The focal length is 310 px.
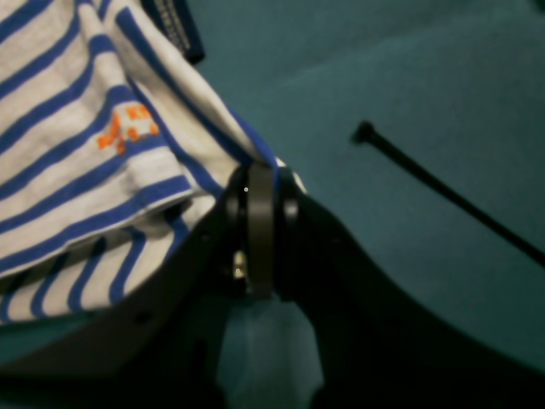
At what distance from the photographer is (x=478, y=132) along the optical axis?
10.4 cm

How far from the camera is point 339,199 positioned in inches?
4.60

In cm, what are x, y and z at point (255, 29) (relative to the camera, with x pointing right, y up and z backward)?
(-0.6, 6.3, -11.2)

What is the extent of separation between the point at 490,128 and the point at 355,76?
1.89 inches

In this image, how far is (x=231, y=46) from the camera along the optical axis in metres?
0.114

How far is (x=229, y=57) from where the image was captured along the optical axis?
114 mm

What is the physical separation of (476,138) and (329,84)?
0.053 m

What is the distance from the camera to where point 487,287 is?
0.112m

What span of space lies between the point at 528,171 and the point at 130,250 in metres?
0.147

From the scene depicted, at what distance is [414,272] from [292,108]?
0.249 ft

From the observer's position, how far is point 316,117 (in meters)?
0.113

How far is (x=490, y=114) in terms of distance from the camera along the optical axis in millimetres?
103

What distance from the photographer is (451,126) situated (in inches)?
4.16

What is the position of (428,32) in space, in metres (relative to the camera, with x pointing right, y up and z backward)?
(0.051, 0.056, -0.102)

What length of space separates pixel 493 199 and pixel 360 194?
0.145 feet

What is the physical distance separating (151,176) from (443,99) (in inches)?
4.05

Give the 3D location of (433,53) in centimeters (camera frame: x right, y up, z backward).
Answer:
(5.3, 5.0, -10.3)

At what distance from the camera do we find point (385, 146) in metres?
0.111
